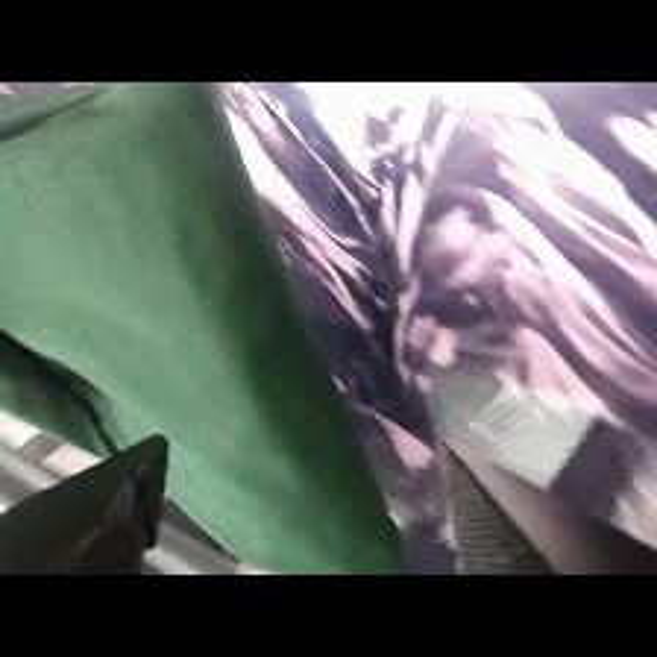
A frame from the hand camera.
How much distance separates the camera from the spot at (476, 159)?
=> Estimated at 14.5 centimetres.
Please report the distance between the lens and the spot at (435, 159).
=> 15.2 centimetres.
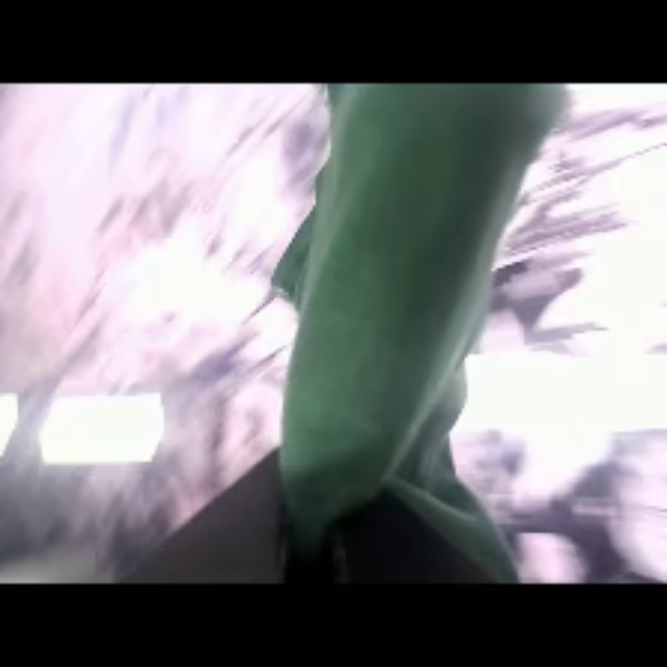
How much distance separates the camera from the spot at (90, 474)?
=> Estimated at 70.5 centimetres.
Please report the distance between the lens and the spot at (90, 156).
=> 59.4 centimetres.
